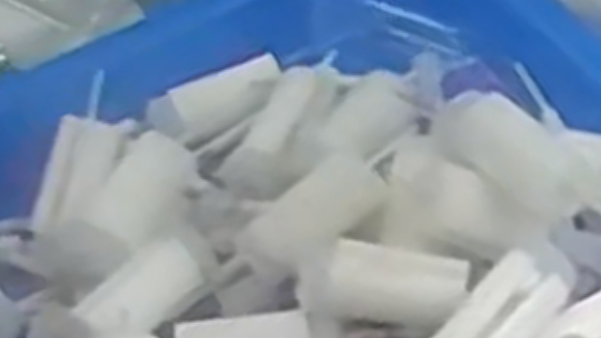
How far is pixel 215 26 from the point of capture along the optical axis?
1.804ft

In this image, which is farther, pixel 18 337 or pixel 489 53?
pixel 489 53

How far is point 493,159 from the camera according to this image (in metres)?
0.452

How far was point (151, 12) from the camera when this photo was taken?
1.862 feet

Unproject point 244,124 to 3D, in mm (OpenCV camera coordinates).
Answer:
(-19, -15, 525)

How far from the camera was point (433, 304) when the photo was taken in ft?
1.449

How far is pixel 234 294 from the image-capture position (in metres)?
0.478

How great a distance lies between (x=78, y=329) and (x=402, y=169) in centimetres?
10.9

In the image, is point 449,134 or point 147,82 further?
point 147,82

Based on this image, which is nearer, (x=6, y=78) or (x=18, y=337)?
(x=18, y=337)

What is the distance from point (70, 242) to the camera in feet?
1.531

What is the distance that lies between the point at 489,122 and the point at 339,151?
46mm

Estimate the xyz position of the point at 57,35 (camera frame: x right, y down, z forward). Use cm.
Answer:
(-9.2, -5.0, 56.4)

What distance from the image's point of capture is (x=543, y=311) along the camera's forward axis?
432 mm

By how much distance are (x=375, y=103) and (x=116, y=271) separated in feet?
0.347

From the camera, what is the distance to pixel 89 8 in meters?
0.590

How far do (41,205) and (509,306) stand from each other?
15.5cm

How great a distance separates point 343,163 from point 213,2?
12.4 centimetres

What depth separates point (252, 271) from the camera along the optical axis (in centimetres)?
48.0

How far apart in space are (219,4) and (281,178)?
0.102 m

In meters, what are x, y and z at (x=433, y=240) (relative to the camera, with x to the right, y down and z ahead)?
(0.039, 0.021, 0.448)
